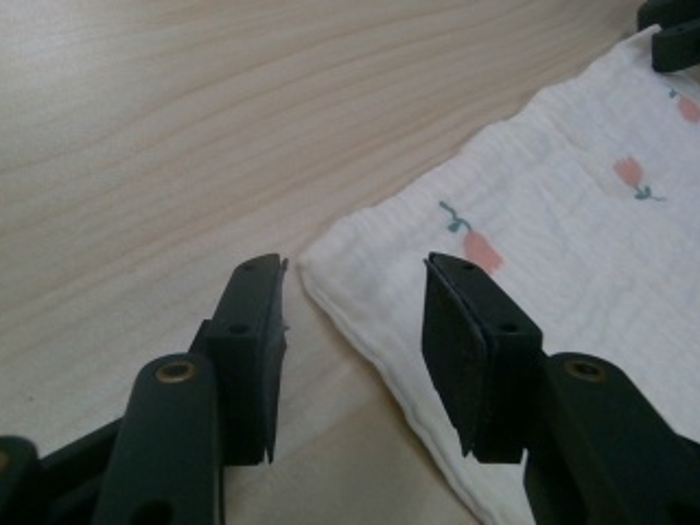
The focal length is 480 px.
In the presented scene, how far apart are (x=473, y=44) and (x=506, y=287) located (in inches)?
5.33

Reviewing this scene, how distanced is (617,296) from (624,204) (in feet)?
0.168

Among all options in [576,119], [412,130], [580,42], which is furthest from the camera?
[580,42]

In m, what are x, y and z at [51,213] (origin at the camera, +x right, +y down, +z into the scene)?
(-0.076, -0.013, 0.115)

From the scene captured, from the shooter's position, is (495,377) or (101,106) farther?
(101,106)

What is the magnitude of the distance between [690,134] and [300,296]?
241 mm

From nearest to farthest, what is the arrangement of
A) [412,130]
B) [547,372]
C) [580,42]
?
[547,372]
[412,130]
[580,42]

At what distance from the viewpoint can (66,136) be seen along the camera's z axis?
0.127m

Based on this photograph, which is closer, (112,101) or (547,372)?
(547,372)

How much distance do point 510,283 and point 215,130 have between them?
0.350 ft

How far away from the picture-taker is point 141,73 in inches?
5.86

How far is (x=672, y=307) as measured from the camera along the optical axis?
181 mm

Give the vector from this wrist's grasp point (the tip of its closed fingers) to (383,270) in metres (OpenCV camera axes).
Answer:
(0.010, -0.005, 0.028)

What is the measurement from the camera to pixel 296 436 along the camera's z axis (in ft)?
0.358

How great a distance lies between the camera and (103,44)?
14.9 cm

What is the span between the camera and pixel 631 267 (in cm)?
18.4

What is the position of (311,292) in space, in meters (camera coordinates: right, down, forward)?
(-0.011, 0.008, 0.130)

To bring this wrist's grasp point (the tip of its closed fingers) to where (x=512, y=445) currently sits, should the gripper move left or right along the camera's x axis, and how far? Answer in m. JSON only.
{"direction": "right", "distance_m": 0.026}

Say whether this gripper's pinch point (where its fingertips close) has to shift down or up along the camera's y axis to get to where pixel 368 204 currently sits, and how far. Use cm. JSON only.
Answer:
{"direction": "up", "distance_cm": 2.6}

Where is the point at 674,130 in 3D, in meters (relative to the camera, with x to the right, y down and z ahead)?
(0.164, -0.067, 0.256)

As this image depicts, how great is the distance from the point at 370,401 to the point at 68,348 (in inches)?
2.84

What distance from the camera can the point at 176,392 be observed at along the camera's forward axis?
6.3 centimetres

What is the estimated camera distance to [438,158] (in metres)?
0.179

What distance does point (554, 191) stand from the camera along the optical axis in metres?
0.192

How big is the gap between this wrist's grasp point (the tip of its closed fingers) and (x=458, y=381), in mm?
38

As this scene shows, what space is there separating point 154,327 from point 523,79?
0.204 meters

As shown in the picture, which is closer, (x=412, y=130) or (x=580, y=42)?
(x=412, y=130)
